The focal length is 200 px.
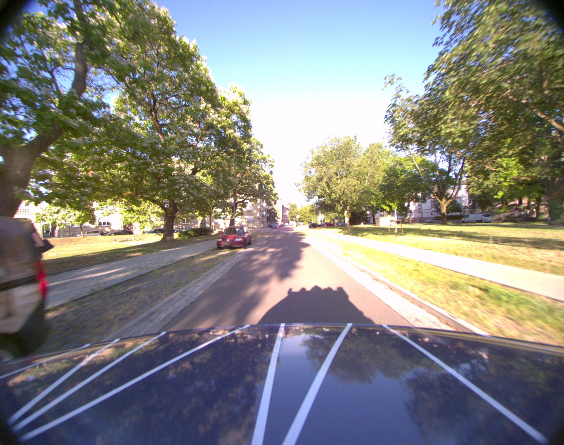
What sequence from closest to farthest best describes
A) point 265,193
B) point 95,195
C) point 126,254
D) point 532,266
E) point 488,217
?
1. point 532,266
2. point 95,195
3. point 126,254
4. point 265,193
5. point 488,217

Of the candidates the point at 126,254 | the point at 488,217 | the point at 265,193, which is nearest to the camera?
the point at 126,254

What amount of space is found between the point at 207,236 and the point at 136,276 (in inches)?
662

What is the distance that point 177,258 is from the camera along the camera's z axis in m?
9.61

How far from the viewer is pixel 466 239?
11214 mm

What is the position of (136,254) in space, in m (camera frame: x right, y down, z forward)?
(-7.69, 1.55, 10.37)

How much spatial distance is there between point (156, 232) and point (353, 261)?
48541mm

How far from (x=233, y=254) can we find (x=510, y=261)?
11.1 m

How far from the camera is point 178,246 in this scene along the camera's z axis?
13.9 m

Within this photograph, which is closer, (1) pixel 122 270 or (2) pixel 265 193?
(1) pixel 122 270

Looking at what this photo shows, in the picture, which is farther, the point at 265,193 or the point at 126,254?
the point at 265,193

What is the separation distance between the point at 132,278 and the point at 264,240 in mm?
13833

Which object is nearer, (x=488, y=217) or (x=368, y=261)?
(x=368, y=261)

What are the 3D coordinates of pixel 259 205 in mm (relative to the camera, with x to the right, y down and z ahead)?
(-7073, -5806, 60409)

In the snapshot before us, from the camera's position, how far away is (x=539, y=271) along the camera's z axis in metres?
5.11

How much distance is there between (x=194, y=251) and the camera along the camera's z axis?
1219cm

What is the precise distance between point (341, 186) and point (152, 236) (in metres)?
35.7

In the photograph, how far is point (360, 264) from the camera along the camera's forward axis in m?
7.19

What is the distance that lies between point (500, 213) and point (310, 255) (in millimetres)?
58683

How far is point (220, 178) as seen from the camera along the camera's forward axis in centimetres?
1492

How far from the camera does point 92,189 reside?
303 inches

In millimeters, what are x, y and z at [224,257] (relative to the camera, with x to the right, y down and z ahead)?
(-3036, 1666, 10199)

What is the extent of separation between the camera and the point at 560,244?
8256mm
